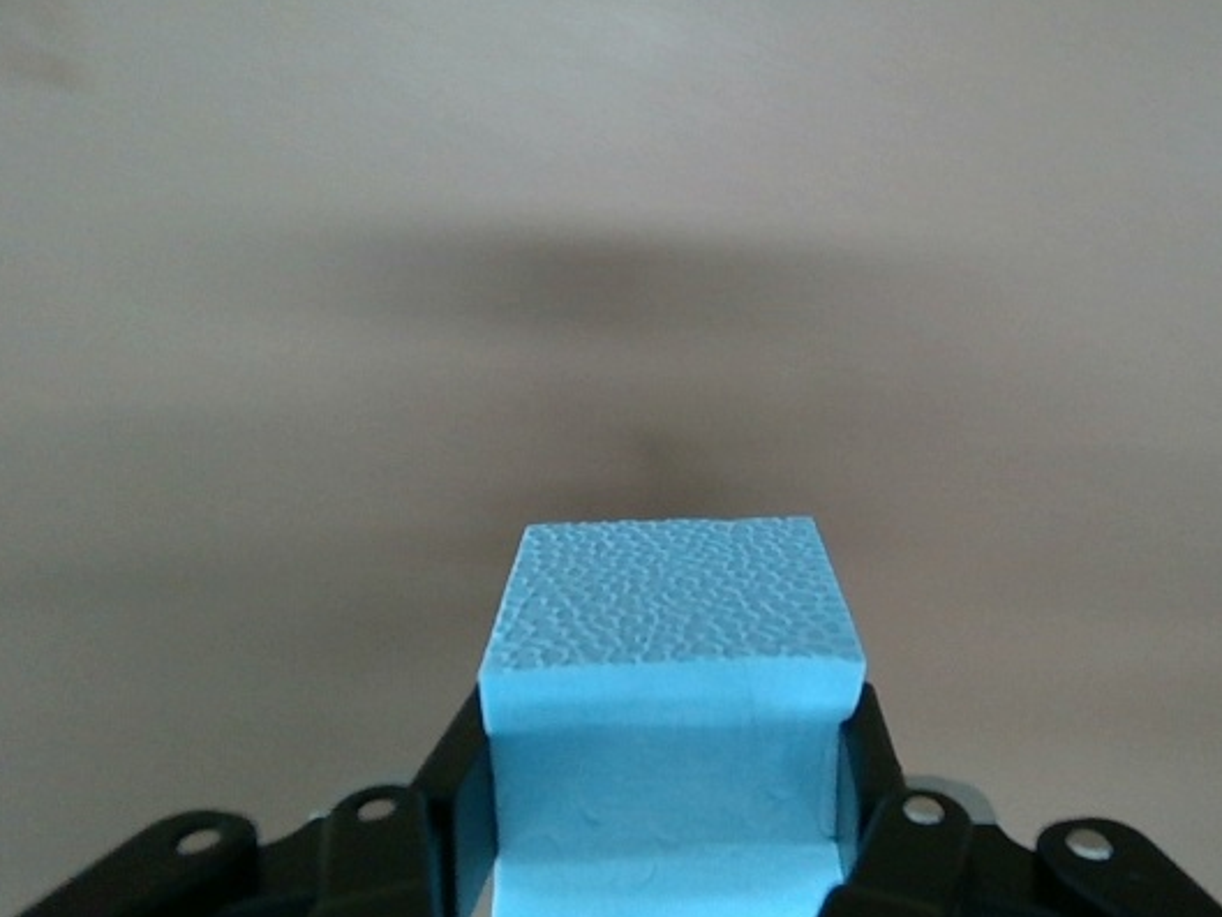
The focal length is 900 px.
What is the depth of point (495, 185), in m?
0.29
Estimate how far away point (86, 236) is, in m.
0.28
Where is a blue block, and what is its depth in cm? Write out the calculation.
Location: (673, 666)
Opposite edges: (486, 724), (837, 724)
Apparent size = 837 − 486 = 351 px
Real size ≈ 5.5 cm
Depth = focal length × real size ÷ apparent size = 900 × 5.5 ÷ 351 = 14.1 cm
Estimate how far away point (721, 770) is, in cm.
14.2
